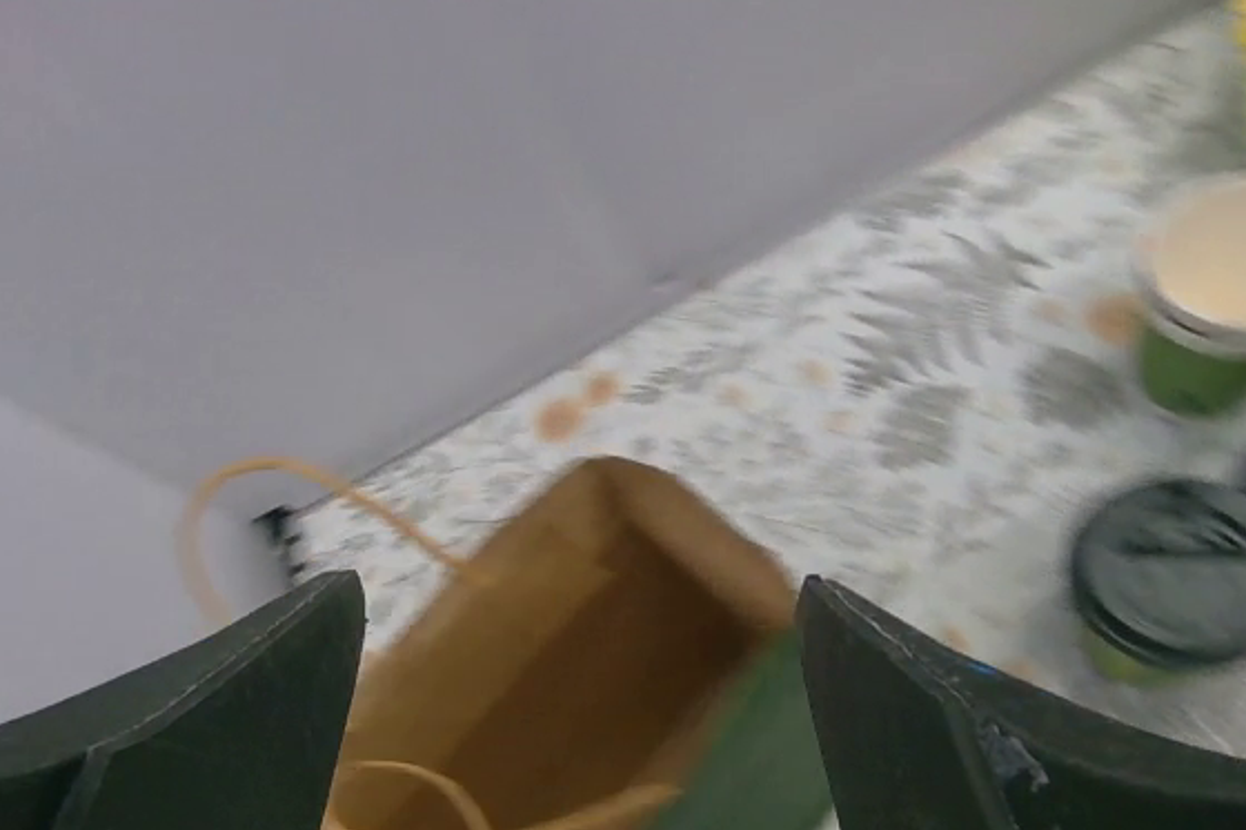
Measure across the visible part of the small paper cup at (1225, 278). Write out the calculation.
Actual size ≈ 12.2 cm
Endpoints: (1225, 176), (1225, 408)
Apparent size = 408 − 176 = 232 px
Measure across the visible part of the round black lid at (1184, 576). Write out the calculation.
Actual size ≈ 8.2 cm
Endpoints: (1184, 479), (1184, 666)
Apparent size = 666 − 479 = 187 px
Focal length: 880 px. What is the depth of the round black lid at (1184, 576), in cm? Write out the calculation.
Distance from the camera = focal length × actual size / apparent size = 880 × 8.2 / 187 = 38.6 cm
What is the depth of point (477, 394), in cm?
72.2
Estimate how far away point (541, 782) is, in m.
0.412
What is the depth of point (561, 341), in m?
0.703
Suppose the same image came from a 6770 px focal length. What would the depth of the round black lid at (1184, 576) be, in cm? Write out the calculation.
Distance from the camera = focal length × actual size / apparent size = 6770 × 8.2 / 187 = 296.9 cm
